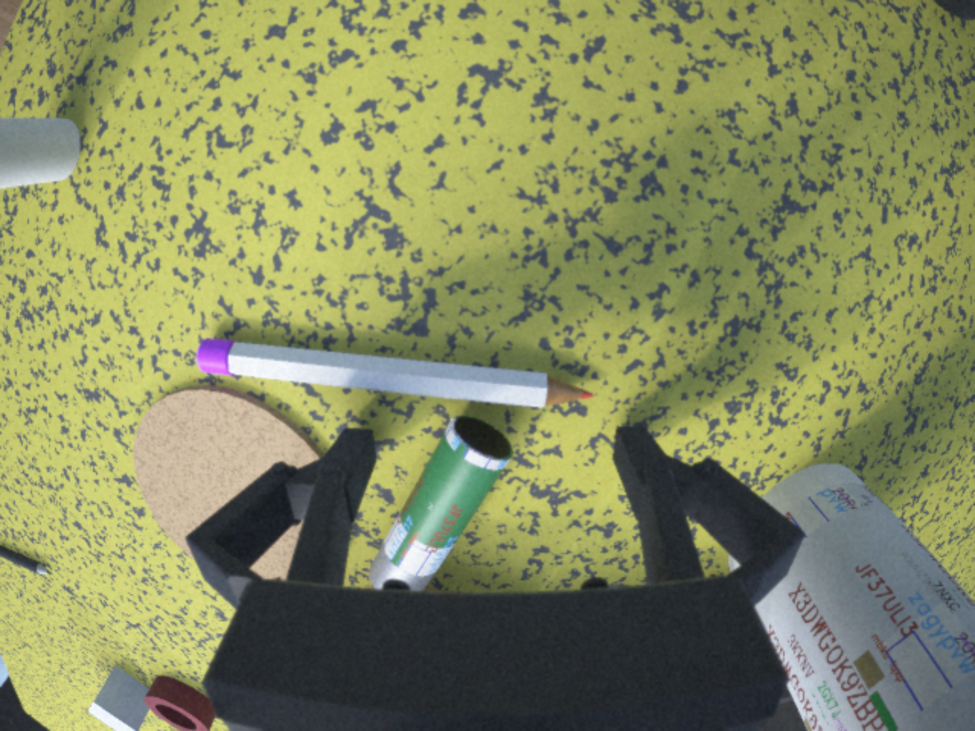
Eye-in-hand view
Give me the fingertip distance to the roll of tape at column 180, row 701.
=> 281 millimeters
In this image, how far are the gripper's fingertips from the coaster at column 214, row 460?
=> 102 millimeters
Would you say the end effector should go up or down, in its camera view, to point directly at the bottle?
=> Down
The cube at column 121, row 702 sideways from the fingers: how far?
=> Left 258 millimeters
